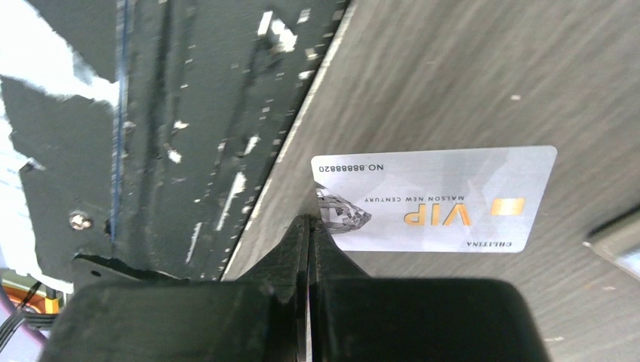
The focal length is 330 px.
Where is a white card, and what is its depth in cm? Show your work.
Position in the image: (450, 200)
Opposite edges: (321, 208), (541, 198)
Apparent size = √((541 − 321)² + (208 − 198)²) = 220 px
Physical size ≈ 8.5 cm
Depth = focal length × physical size / apparent size = 330 × 8.5 / 220 = 12.8 cm
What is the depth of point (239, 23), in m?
0.099
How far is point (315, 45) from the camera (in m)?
0.100
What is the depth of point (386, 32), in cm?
9.5
